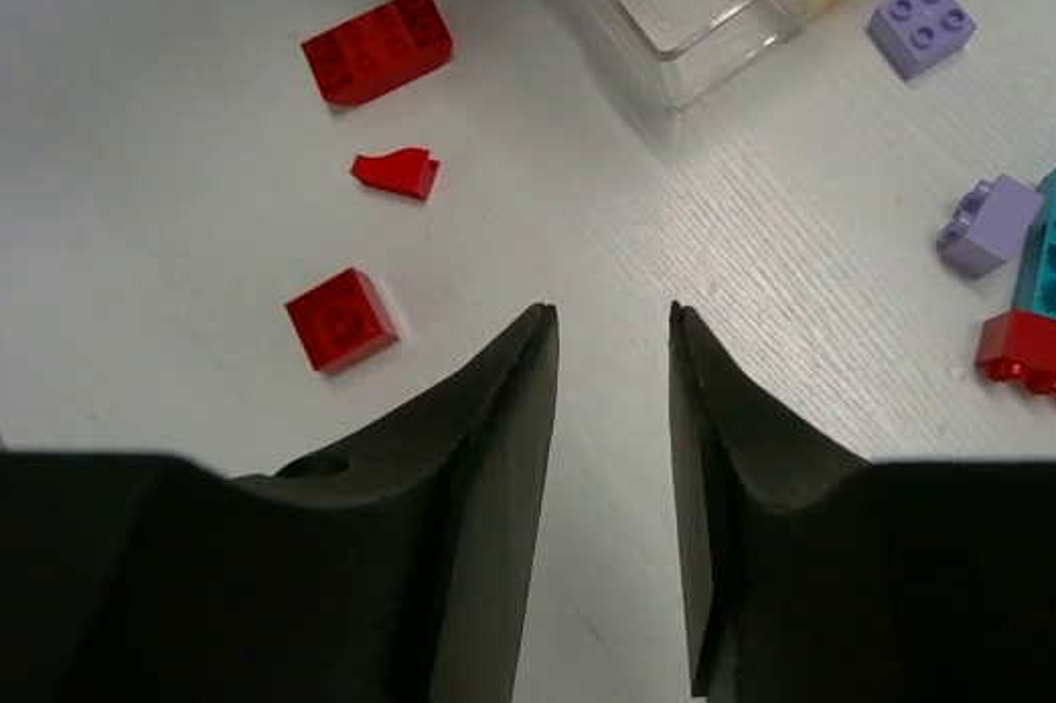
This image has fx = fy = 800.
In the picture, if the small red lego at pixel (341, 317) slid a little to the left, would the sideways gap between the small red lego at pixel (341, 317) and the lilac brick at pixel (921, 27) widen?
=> Yes
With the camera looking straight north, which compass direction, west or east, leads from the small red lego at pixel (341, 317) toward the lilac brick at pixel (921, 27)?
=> East
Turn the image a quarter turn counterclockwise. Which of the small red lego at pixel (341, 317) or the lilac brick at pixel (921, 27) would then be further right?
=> The small red lego
